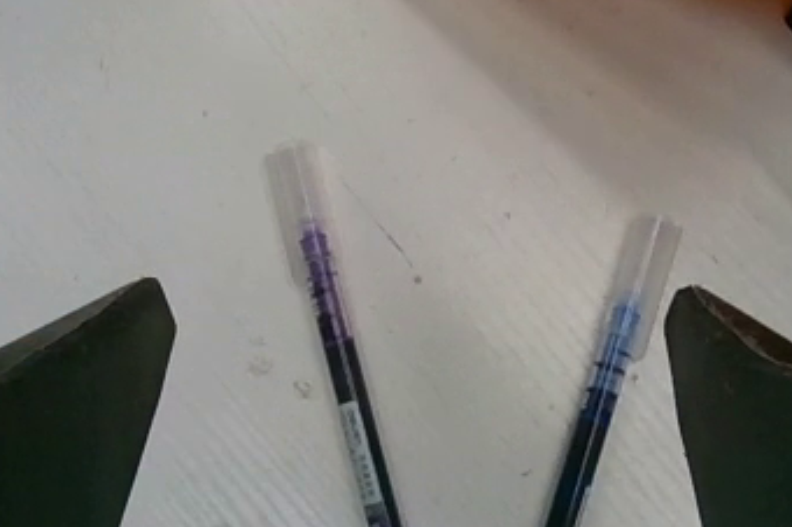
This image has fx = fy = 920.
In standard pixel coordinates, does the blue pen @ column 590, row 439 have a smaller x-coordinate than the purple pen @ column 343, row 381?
no
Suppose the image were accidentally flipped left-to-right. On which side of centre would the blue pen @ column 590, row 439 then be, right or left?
left
